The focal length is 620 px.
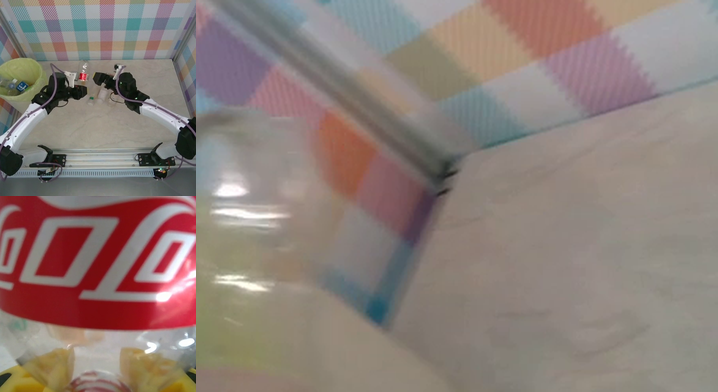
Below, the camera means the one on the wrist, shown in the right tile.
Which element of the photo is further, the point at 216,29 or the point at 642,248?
the point at 216,29

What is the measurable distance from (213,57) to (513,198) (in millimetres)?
377

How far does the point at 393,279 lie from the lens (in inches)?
32.14

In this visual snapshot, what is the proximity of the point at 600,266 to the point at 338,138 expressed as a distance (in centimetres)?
40.6

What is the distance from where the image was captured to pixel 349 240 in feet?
2.566

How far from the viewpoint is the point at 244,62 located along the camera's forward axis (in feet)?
2.373

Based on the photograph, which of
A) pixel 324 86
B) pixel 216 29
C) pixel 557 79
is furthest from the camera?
pixel 324 86

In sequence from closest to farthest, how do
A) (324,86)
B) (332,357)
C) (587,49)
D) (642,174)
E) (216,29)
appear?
(332,357)
(642,174)
(587,49)
(216,29)
(324,86)

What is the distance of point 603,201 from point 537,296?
0.342 ft

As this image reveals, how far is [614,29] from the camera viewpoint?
1.884 feet

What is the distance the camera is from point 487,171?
0.745m

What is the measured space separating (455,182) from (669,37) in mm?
318

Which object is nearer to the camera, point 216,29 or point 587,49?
point 587,49

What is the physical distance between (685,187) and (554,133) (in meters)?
0.205

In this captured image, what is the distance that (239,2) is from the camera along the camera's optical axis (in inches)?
27.69

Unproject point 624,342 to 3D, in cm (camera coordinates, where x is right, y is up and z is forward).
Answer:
(12.2, -10.7, 45.9)

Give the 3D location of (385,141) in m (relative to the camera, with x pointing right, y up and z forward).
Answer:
(-0.096, 0.073, 0.832)

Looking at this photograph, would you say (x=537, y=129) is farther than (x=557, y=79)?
Yes

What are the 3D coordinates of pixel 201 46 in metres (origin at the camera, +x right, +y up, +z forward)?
(-0.291, 0.170, 0.692)

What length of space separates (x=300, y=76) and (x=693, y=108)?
460 mm

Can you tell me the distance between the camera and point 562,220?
1.940 ft

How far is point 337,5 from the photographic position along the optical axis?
2.245 feet

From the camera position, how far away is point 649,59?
23.15 inches
